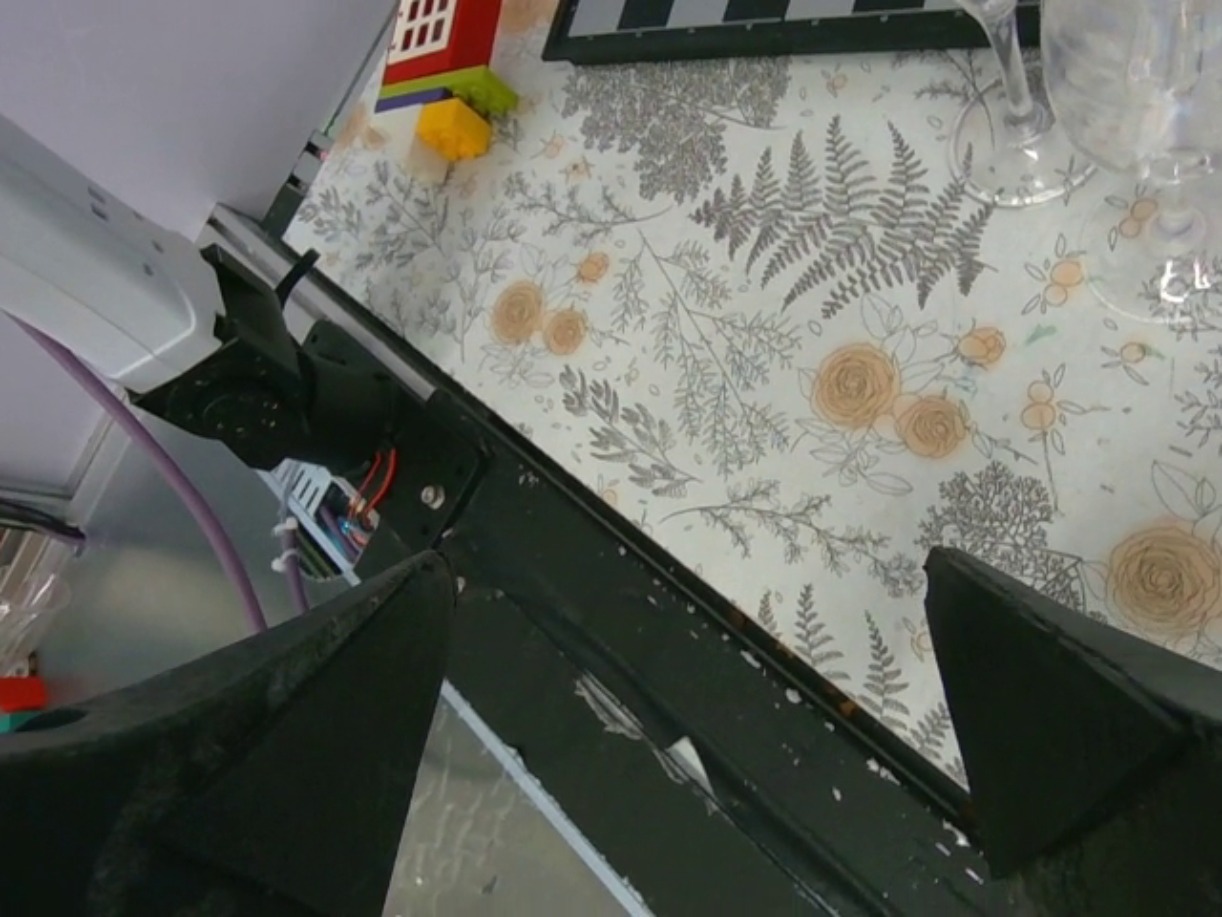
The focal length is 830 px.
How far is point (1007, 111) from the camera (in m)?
0.359
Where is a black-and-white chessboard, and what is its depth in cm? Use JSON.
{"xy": [604, 39], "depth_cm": 46.6}
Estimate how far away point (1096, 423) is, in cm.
32.3
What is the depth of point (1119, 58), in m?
0.202
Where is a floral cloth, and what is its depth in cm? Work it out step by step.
Location: (806, 348)
Opposite edges: (886, 723), (903, 56)
Span in the image = √((903 − 886)² + (723 − 56)²) = 667 px
Actual span ≈ 30.8 cm
Distance from the camera = focal length × actual span / span in the image = 830 × 30.8 / 667 = 38.3 cm
